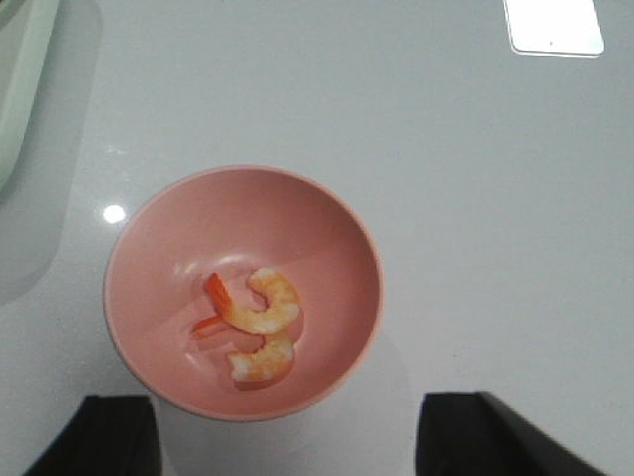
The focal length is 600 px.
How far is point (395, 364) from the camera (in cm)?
33.4
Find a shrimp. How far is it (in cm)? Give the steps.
Location: (271, 361)
Edges: (231, 367), (292, 352)
Span in the image = √((292 − 231)² + (367 − 352)²) = 63 px
Real span ≈ 3.4 cm
Distance from the camera = focal length × real span / span in the image = 600 × 3.4 / 63 = 32.4 cm
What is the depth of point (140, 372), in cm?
27.0
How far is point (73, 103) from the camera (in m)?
0.405
